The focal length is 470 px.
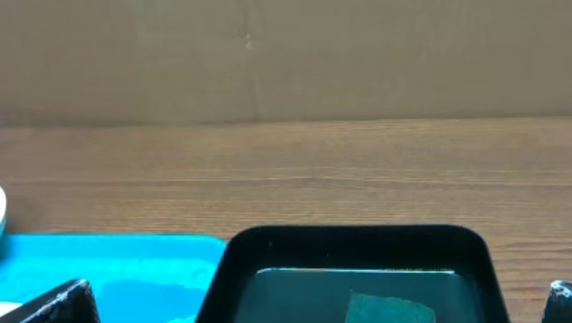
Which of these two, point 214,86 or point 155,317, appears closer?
point 155,317

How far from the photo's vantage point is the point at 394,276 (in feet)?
1.160

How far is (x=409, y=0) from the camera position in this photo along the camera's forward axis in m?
0.526

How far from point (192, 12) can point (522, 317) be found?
1.610 feet

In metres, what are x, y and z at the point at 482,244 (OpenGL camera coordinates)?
(0.136, -0.057, -0.316)

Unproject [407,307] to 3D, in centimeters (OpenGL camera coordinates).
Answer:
(7.7, -9.1, -29.2)

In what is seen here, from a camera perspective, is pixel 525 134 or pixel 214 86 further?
pixel 214 86

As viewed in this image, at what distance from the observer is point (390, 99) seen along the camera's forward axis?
59.6 cm

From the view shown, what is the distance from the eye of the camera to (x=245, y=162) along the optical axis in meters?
0.552

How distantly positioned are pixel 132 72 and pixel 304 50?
245 millimetres

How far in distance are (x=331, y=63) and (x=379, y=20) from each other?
8.1 cm

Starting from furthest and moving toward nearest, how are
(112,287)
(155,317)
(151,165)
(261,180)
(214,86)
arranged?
(214,86), (151,165), (261,180), (112,287), (155,317)

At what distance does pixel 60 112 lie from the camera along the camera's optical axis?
716 mm

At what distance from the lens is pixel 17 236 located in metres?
0.454

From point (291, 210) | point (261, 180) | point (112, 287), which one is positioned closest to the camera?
point (112, 287)

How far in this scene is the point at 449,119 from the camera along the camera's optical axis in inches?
23.13

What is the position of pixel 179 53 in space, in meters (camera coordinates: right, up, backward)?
(-0.140, 0.144, -0.621)

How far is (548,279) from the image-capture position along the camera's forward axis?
335 millimetres

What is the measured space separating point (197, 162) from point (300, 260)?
240 mm

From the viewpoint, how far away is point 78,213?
49.9cm

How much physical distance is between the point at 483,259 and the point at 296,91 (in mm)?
364

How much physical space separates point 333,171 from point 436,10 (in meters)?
0.225

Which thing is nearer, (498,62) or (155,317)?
(155,317)
